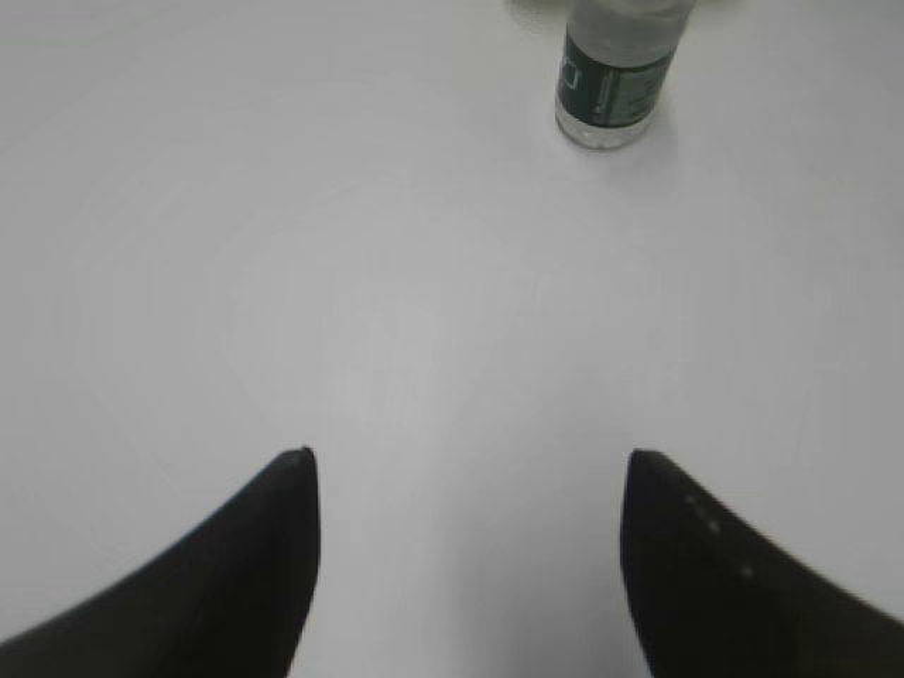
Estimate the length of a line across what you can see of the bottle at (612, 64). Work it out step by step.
Physical size ~ 5.6 cm
Opposite edges: (564, 48), (663, 81)
Size in the image = sqrt((663 - 564)**2 + (81 - 48)**2) = 104 px
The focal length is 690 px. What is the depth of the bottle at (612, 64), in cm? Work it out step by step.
Distance from the camera = focal length * physical size / size in the image = 690 * 5.6 / 104 = 37.2 cm
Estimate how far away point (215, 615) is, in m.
0.077
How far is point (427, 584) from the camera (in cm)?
33.3
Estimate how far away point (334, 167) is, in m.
0.423
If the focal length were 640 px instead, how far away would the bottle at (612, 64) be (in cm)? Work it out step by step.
Distance from the camera = focal length * physical size / size in the image = 640 * 5.6 / 104 = 34.5 cm
